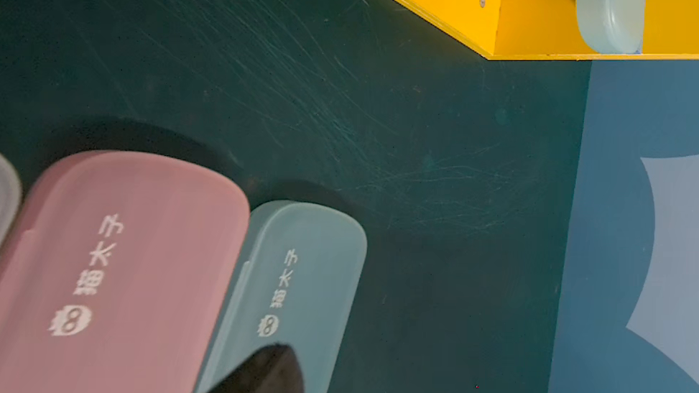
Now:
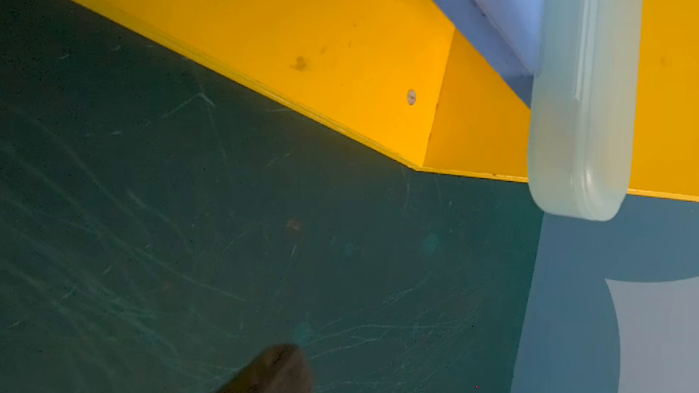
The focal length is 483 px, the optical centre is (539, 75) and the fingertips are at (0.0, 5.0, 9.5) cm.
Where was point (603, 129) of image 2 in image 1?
out of view
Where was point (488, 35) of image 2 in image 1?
out of view
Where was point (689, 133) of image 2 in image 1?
[690, 9]
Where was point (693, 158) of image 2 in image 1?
[693, 26]
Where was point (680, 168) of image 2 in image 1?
[683, 34]
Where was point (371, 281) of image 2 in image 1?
[465, 136]
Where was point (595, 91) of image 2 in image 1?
out of view
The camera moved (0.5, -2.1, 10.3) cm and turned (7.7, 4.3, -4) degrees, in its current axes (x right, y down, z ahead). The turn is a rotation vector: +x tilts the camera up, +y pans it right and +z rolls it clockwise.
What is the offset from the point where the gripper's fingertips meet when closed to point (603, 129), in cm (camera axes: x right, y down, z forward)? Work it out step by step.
Same point in image 1: out of view, so can't triangulate
Depth by eye ~ 15.9 cm
Right of the camera ~ 2.1 cm
Down from the camera ~ 1.6 cm
Offset = (right, down, depth) - fingertips = (2.1, 1.6, 15.9) - (0.0, 5.0, 9.5) = (2.1, -3.4, 6.4) cm
Between the fingers? no
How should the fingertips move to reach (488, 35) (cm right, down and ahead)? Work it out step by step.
Same point in image 1: out of view, so can't triangulate
Depth by eye ~ 13.1 cm
Right of the camera = (x - centre x) * depth / focal length = (488 - 539) * 13.1 / 483 = -1.4 cm
Down from the camera = (y - centre y) * depth / focal length = (35 - 75) * 13.1 / 483 = -1.1 cm
Offset = (right, down, depth) - fingertips = (-1.4, -1.1, 13.1) - (0.0, 5.0, 9.5) = (-1.4, -6.1, 3.6) cm
Between the fingers? no
